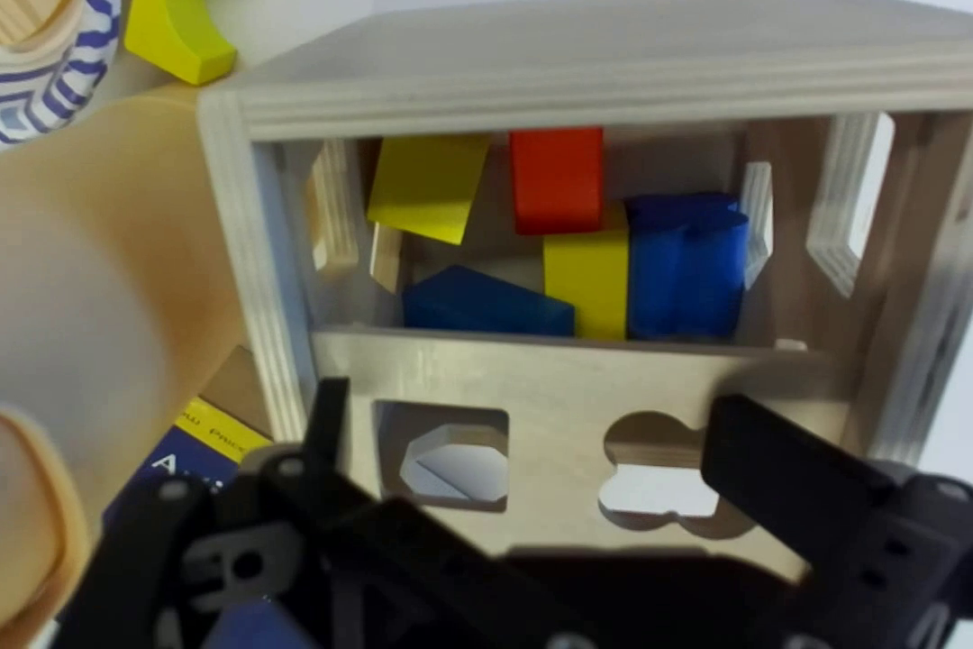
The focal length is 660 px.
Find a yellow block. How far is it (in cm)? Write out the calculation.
Location: (430, 165)
Edges: (377, 166), (476, 190)
Span in pixels = √((476 − 377)² + (190 − 166)²) = 102 px
True span ≈ 2.9 cm
Depth = focal length × true span ÷ span in pixels = 660 × 2.9 ÷ 102 = 18.8 cm
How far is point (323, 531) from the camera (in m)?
0.095
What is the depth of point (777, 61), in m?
0.110
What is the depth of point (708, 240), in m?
0.212
